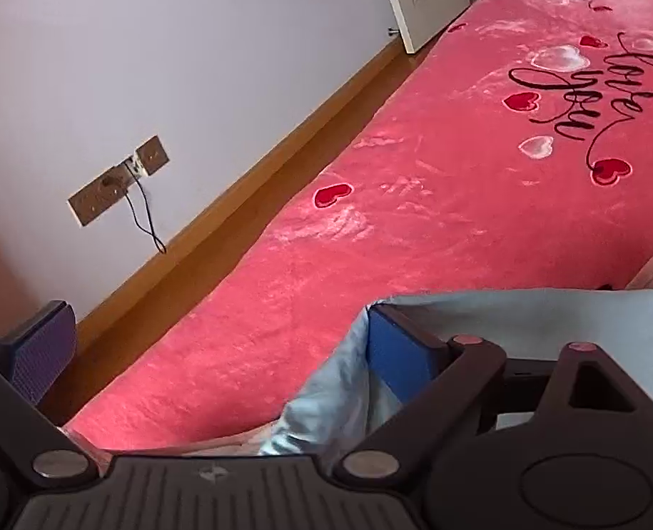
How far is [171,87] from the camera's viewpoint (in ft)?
4.289

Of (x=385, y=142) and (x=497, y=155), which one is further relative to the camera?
(x=385, y=142)

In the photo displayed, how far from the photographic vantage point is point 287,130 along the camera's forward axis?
1.696m

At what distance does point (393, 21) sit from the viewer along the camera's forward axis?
2164 mm

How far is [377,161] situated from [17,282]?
843 mm

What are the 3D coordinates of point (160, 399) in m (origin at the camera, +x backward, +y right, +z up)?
(-0.465, -0.147, -0.127)

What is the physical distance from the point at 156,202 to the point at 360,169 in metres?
0.812

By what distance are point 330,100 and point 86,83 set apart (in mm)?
961

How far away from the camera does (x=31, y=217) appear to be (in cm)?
104.3

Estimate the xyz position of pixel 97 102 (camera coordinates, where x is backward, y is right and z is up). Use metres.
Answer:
(-1.135, -0.539, 0.382)

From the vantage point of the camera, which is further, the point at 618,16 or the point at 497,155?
the point at 618,16

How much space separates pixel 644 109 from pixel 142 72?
3.745 feet

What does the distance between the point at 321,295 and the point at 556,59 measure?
1.758 feet

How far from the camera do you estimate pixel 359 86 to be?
1.994 m

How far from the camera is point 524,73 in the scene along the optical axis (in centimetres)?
72.6

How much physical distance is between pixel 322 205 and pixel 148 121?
0.822 meters

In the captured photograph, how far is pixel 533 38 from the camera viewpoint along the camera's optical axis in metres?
0.821

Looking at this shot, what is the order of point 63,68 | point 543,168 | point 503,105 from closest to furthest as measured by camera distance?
point 543,168 → point 503,105 → point 63,68

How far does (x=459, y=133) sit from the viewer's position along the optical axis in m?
0.657

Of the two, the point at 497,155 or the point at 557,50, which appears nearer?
the point at 497,155

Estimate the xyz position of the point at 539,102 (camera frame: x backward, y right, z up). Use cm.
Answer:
(-65.0, 29.3, 20.3)

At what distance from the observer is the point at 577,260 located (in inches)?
16.89

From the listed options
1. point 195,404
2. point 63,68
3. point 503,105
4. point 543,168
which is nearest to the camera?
point 195,404
